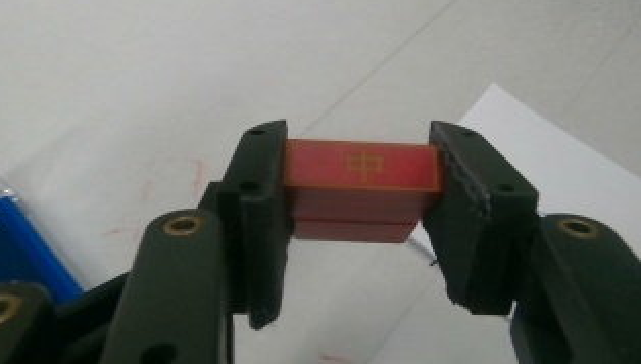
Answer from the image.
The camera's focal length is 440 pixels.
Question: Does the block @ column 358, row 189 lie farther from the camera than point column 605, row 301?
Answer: yes

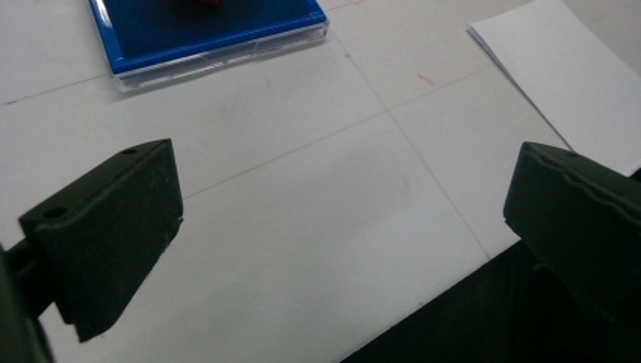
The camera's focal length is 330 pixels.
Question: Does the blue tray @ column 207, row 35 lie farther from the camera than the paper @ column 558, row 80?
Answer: no

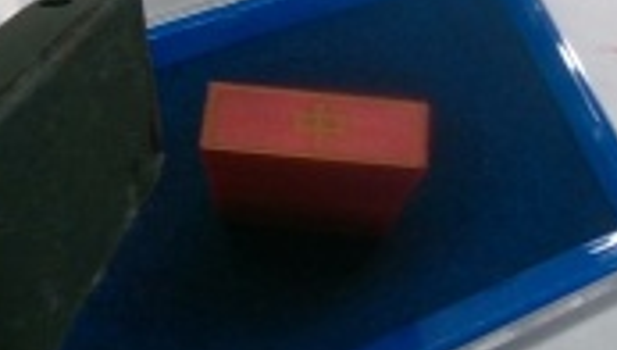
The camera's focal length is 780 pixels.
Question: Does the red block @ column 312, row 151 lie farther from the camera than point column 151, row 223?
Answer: no

